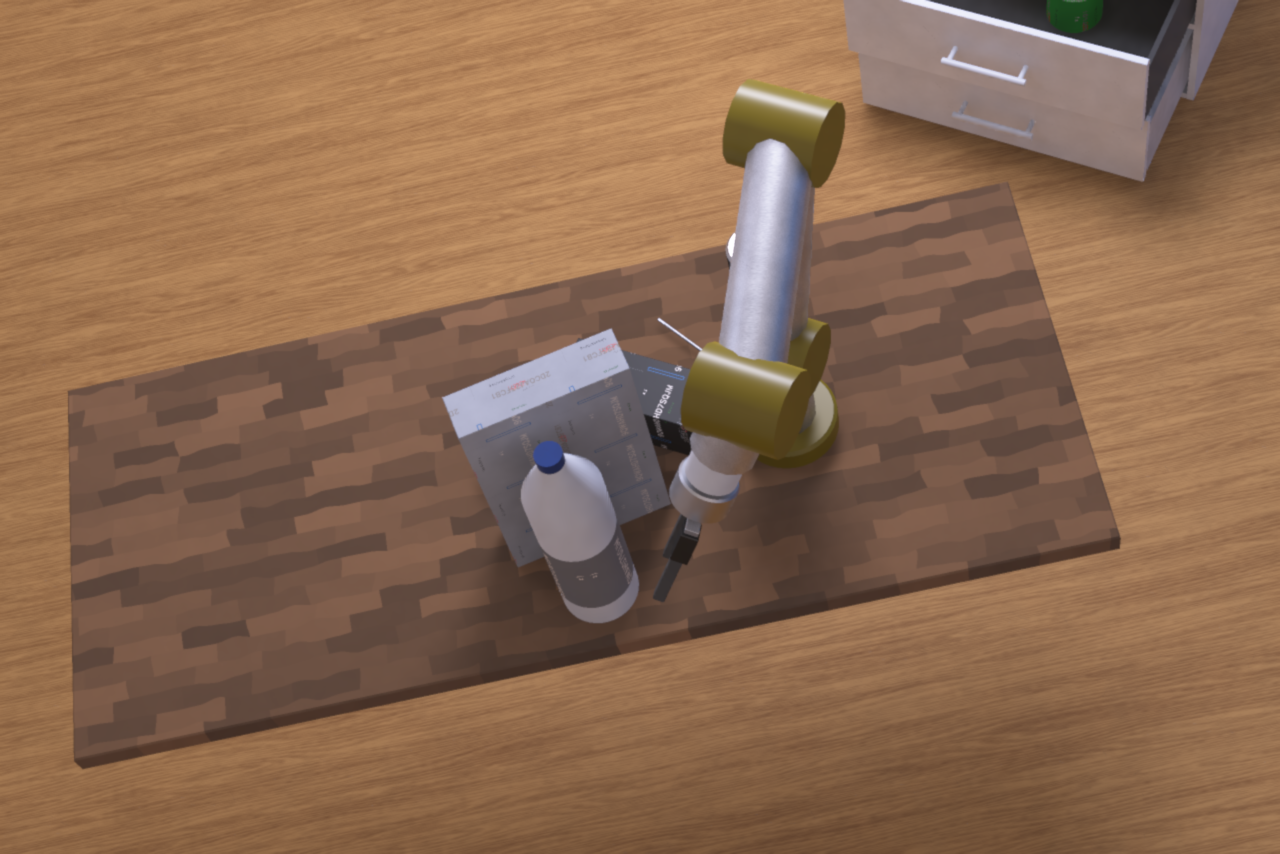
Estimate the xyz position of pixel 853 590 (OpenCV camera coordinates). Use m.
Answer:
(0.237, 0.181, 2.320)

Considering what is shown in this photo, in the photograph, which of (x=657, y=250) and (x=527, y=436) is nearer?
(x=527, y=436)

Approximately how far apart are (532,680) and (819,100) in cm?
124.2

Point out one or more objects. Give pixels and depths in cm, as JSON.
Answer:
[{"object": "box", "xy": [565, 412], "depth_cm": 217.8}]

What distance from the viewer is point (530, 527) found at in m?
2.338

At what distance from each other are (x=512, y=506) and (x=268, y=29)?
1766 mm

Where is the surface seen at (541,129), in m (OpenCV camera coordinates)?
(-0.167, -0.505, 3.556)

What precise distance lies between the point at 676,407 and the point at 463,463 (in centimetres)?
27.5

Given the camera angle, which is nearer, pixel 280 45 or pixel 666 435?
pixel 666 435

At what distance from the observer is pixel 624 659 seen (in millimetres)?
3038

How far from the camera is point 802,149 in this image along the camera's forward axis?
2.051 m

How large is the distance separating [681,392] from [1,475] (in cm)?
145.5

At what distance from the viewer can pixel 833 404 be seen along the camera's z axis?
2.403 m

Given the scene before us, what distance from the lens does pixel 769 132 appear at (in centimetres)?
206.0

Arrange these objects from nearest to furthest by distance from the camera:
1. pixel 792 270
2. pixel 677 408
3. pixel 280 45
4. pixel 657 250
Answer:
pixel 792 270, pixel 677 408, pixel 657 250, pixel 280 45

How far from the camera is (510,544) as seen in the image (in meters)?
2.352

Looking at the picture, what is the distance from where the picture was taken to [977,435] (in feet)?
7.853

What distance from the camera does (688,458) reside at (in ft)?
6.740
